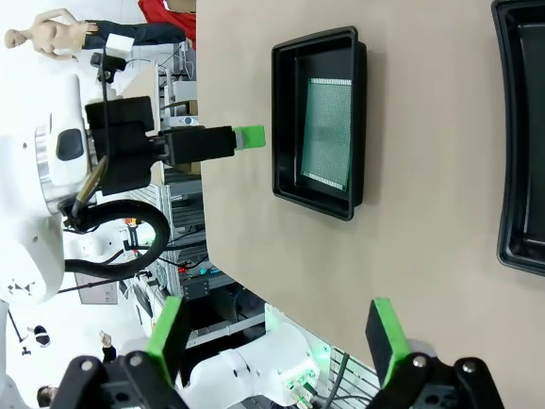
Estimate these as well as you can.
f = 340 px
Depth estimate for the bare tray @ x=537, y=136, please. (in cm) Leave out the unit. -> 19
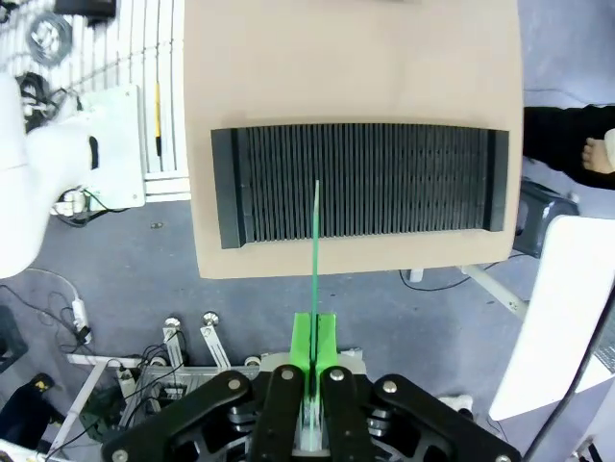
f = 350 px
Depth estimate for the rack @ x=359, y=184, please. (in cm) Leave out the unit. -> 53
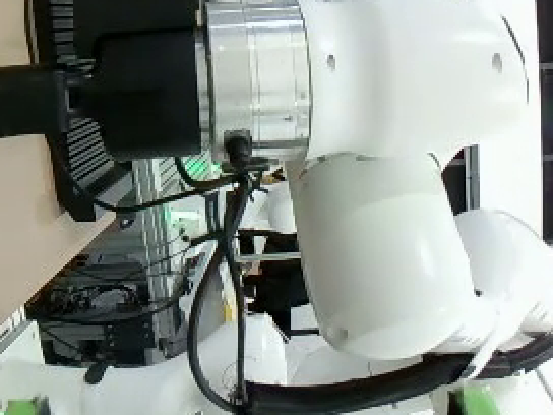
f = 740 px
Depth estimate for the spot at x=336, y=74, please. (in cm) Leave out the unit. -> 36
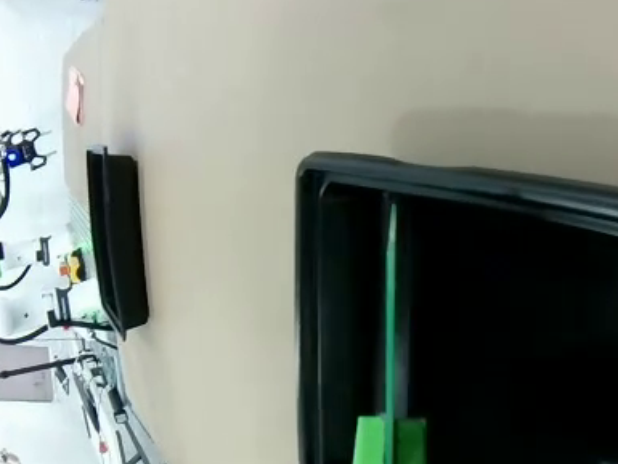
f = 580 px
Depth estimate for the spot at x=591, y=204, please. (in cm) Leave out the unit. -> 10
